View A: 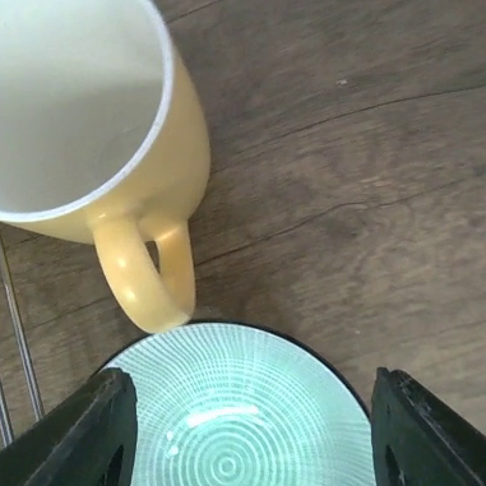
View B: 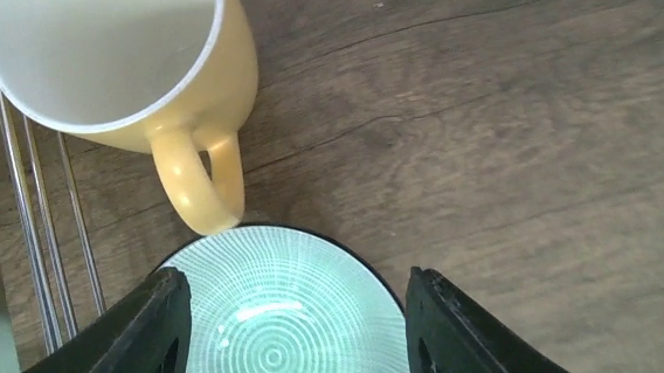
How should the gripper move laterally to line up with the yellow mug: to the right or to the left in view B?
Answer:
Left.
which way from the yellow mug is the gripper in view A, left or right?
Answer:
Right.
